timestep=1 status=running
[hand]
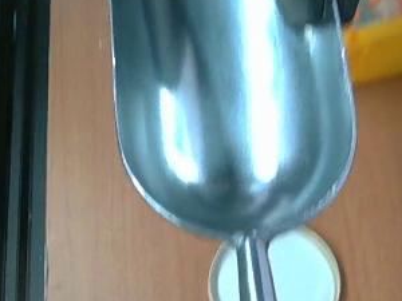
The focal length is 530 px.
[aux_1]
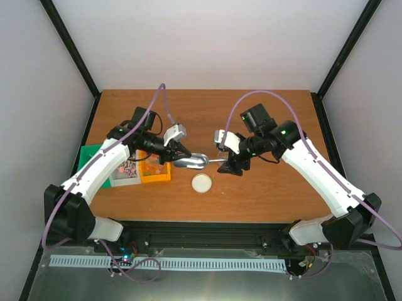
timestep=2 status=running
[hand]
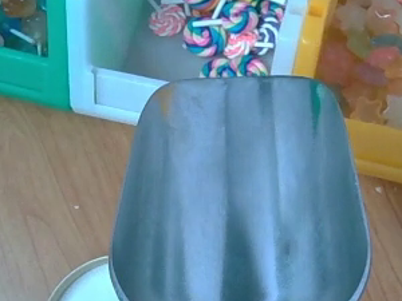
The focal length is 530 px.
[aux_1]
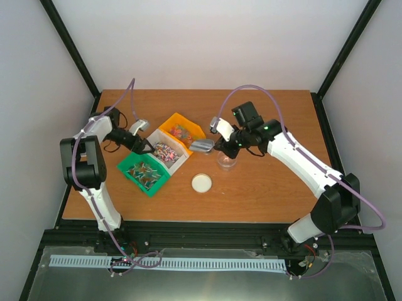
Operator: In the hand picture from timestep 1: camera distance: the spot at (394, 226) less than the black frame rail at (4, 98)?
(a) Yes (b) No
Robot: a
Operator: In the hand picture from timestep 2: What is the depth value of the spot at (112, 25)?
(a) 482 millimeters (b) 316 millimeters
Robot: b
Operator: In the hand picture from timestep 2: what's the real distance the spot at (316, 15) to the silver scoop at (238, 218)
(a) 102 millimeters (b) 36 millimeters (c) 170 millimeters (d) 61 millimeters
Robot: c
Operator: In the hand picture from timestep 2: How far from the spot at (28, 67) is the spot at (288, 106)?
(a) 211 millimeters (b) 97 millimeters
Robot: a
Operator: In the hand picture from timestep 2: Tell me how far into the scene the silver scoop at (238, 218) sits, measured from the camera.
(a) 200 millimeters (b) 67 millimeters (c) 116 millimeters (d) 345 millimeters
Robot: c
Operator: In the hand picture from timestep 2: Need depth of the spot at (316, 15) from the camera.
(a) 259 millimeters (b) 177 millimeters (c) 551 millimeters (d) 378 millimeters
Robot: a
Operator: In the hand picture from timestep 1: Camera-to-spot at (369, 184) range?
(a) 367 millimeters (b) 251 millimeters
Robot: a
